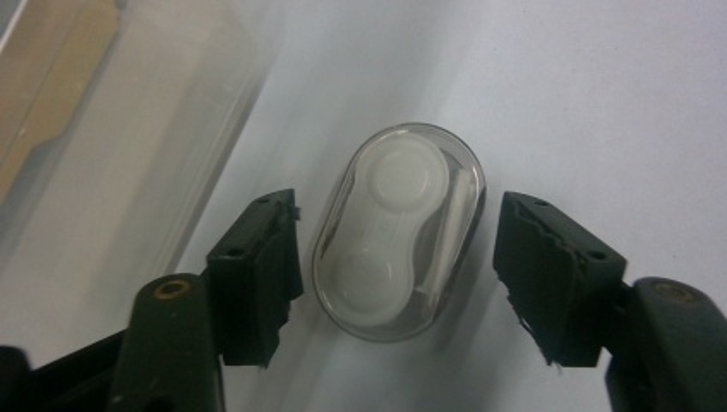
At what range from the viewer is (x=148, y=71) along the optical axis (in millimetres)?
148

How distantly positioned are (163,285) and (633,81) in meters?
0.144

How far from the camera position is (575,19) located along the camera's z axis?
4.87 inches

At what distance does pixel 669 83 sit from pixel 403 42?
0.086 m

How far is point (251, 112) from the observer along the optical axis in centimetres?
13.8

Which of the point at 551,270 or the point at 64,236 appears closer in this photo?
the point at 551,270

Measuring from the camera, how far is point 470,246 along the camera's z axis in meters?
0.120

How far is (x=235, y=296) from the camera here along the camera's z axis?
7.0 cm

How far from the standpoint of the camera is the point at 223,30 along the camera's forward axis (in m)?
0.144

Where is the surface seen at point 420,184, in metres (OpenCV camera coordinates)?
(0.016, -0.006, 0.106)

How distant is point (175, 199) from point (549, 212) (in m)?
0.125

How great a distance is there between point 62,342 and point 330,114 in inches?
5.21

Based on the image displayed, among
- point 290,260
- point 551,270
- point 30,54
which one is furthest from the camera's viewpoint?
point 30,54

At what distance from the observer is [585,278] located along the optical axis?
66mm

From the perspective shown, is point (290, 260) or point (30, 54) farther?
point (30, 54)

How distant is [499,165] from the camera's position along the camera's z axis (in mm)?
122

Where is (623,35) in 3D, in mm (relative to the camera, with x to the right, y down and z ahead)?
(85, -56, 121)

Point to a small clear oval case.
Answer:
[398, 230]
